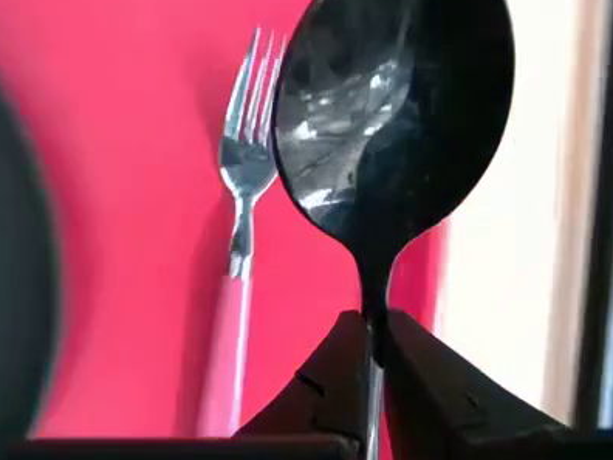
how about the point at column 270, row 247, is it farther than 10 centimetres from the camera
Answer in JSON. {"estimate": true}
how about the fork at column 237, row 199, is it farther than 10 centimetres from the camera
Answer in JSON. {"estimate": true}
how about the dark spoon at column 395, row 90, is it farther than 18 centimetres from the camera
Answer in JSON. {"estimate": false}
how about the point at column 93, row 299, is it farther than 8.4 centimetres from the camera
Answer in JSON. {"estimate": true}
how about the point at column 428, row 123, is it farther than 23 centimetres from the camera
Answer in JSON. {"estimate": false}
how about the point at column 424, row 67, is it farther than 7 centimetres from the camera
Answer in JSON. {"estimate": true}
